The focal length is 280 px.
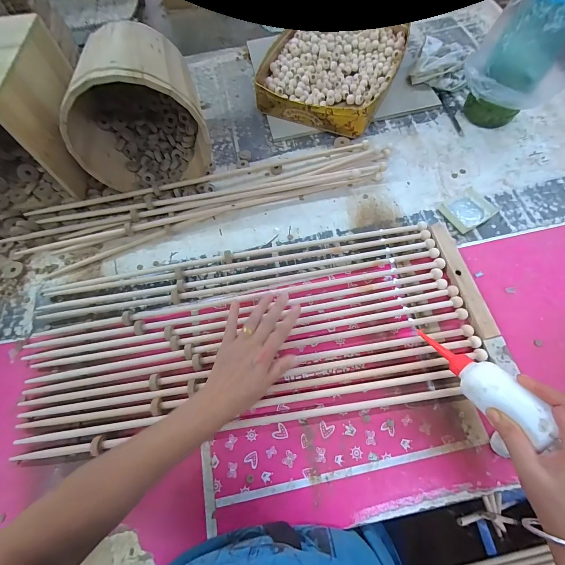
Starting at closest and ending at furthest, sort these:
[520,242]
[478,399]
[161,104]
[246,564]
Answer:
1. [246,564]
2. [478,399]
3. [520,242]
4. [161,104]

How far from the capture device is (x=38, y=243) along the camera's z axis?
0.543 metres

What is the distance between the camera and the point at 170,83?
43.3 cm

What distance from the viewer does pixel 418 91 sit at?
66.5 cm

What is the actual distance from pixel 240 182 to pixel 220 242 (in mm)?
145

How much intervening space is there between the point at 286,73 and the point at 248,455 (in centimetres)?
77.4

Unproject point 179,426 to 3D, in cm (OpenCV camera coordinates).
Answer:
(-12.4, 17.4, 34.0)

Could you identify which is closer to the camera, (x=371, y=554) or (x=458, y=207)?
(x=371, y=554)

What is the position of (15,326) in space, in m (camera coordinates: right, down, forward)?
(-0.473, 0.077, 0.498)

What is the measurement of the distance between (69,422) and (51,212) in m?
0.389

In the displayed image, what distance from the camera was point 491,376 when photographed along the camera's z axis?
1.112ft

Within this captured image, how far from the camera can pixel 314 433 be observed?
40.9cm

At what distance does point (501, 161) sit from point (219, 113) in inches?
24.98

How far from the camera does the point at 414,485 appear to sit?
37.7 centimetres

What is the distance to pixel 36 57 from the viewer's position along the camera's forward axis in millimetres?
492

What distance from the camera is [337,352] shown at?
454 millimetres

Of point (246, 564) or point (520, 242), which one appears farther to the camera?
point (520, 242)

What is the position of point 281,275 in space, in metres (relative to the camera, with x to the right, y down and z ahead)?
(-0.002, -0.013, 0.510)

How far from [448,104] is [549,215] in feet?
1.078

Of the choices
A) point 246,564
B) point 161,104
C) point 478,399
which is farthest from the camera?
point 161,104

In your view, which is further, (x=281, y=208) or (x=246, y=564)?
(x=281, y=208)

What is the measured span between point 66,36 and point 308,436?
1.855 metres

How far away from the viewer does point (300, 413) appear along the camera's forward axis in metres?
0.420
